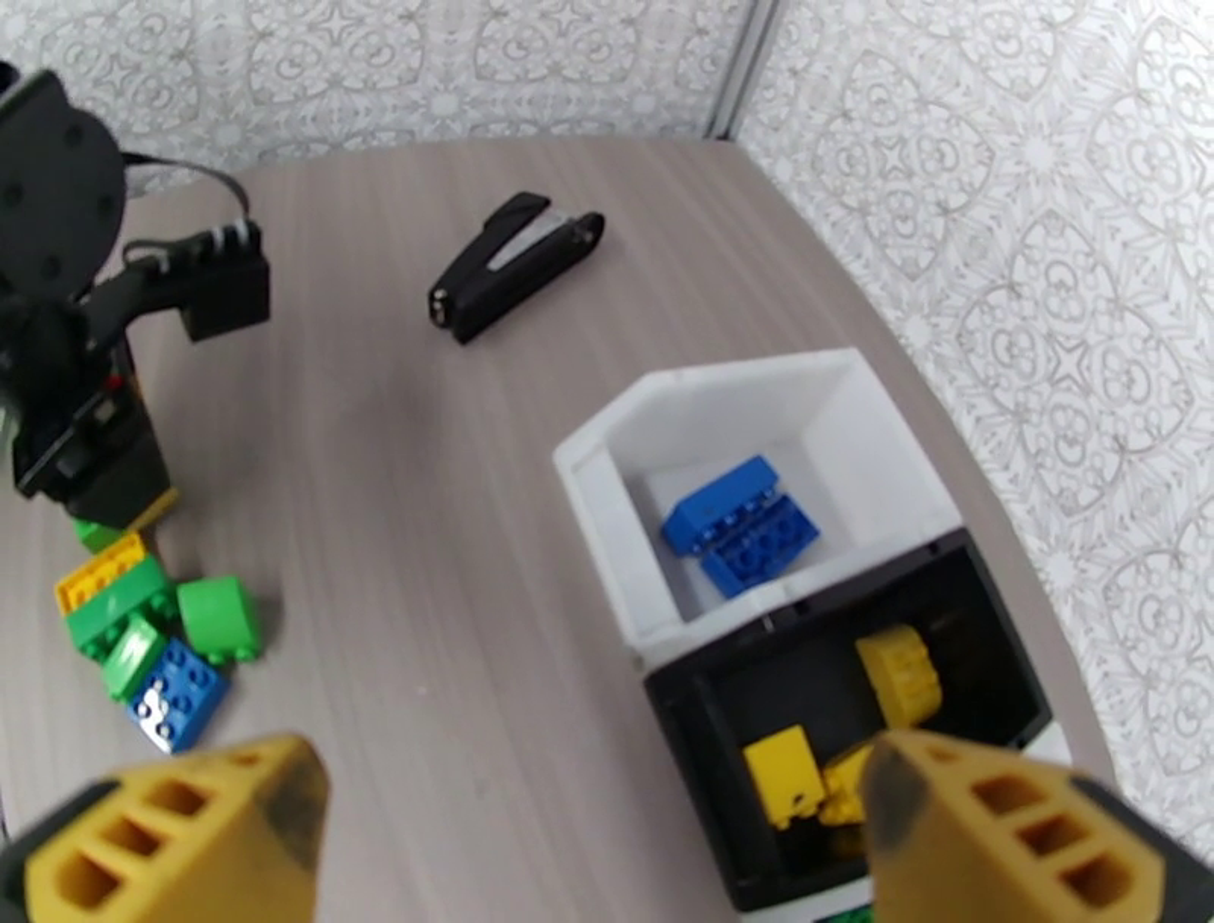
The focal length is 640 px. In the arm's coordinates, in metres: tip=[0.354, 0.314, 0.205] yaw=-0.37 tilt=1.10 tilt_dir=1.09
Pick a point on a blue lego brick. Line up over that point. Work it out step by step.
Blue lego brick: at (182, 689)
Where the gripper would land: (516, 824)
Offset right in the image ~ -0.159 m
Offset up in the image ~ 0.035 m
Image right, in the arm's axes = (cos(yaw), sin(yaw)) = (cos(-0.37), sin(-0.37)) = (0.932, -0.362)
Image up, in the arm's axes = (-sin(yaw), cos(yaw)) = (0.362, 0.932)
Move = offset right * image right + offset up * image up = -0.159 * (0.932, -0.362) + 0.035 * (0.362, 0.932) = (-0.136, 0.090) m
New position = tip + move = (0.354, 0.314) + (-0.136, 0.090) = (0.218, 0.404) m
Length of the move = sqrt((-0.136)**2 + 0.090**2) = 0.163 m
Lined up to begin with (within 0.02 m)? 0.163 >= 0.02, so no
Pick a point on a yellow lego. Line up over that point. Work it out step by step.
Yellow lego: at (782, 761)
Where the gripper would land: (516, 824)
Offset right in the image ~ 0.114 m
Offset up in the image ~ 0.026 m
Image right, in the arm's axes = (cos(yaw), sin(yaw)) = (cos(-0.37), sin(-0.37)) = (0.932, -0.362)
Image up, in the arm's axes = (-sin(yaw), cos(yaw)) = (0.362, 0.932)
Move = offset right * image right + offset up * image up = 0.114 * (0.932, -0.362) + 0.026 * (0.362, 0.932) = (0.116, -0.017) m
New position = tip + move = (0.354, 0.314) + (0.116, -0.017) = (0.470, 0.297) m
Length of the move = sqrt(0.116**2 + (-0.017)**2) = 0.117 m
Lined up to begin with (within 0.02 m)? 0.117 >= 0.02, so no
